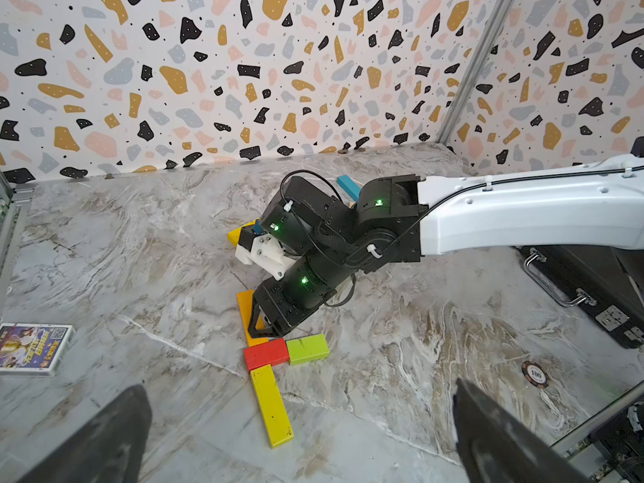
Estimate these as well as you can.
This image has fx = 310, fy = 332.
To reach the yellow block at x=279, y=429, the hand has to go left.
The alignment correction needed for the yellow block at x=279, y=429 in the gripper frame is 2 cm left and 29 cm down.
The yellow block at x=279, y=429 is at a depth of 38 cm.
